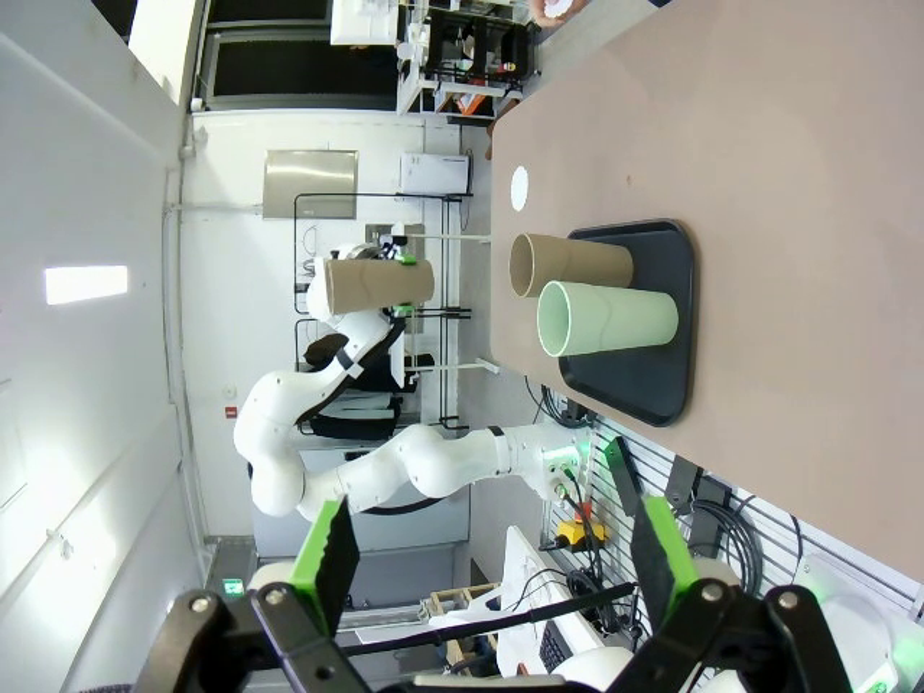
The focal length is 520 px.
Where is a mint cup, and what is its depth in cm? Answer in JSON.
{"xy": [582, 318], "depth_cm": 54.9}
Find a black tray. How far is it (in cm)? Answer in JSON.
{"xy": [643, 381], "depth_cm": 68.0}
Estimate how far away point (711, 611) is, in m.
0.082
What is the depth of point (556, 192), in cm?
90.8
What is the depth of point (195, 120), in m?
3.820
